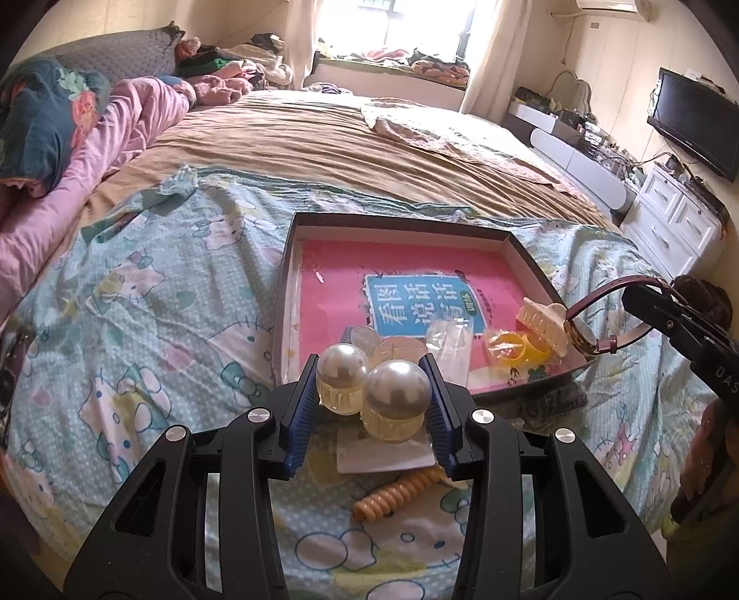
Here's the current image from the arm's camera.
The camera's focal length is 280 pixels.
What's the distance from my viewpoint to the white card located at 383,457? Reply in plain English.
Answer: The distance from the camera to the white card located at 383,457 is 163 mm.
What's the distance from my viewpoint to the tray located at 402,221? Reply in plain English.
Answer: The distance from the camera to the tray located at 402,221 is 338 mm.
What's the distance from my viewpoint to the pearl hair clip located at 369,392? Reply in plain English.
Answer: The distance from the camera to the pearl hair clip located at 369,392 is 88 mm.
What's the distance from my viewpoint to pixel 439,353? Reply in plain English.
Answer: The distance from the camera to pixel 439,353 is 220 mm.
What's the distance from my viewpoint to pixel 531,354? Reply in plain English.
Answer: The distance from the camera to pixel 531,354 is 243 mm.
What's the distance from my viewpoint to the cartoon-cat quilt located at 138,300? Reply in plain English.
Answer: The distance from the camera to the cartoon-cat quilt located at 138,300 is 230 mm.
